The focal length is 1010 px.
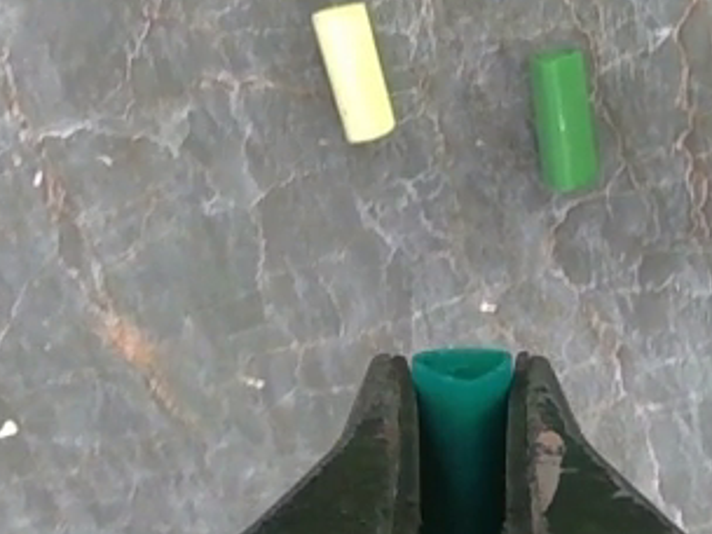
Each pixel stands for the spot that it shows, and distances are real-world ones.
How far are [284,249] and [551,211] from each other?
0.233 feet

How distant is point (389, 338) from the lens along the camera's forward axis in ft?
0.881

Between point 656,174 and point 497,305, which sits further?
point 497,305

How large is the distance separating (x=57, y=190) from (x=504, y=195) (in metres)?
0.121

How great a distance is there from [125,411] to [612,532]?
24.1 cm

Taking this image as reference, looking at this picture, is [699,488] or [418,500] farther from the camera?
[699,488]

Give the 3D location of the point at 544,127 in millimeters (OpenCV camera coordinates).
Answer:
(43, -31, 224)

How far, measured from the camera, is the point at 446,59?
0.234 meters

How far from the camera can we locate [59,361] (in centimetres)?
30.5

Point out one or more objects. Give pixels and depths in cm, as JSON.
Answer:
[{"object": "teal pen cap", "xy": [464, 434], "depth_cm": 11.0}, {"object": "yellow cap", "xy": [354, 69], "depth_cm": 23.4}, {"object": "green cap", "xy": [558, 120], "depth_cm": 22.2}]

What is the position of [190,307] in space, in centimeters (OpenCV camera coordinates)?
(-4.4, 1.1, 28.4)

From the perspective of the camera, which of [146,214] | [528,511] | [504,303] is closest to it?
[528,511]

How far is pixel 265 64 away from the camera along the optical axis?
24.8 cm

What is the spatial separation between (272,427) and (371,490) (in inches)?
7.88

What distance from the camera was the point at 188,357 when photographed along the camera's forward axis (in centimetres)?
29.0

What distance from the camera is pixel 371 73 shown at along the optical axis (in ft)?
0.773

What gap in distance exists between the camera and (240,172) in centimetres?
26.2

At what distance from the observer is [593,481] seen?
9.5 centimetres
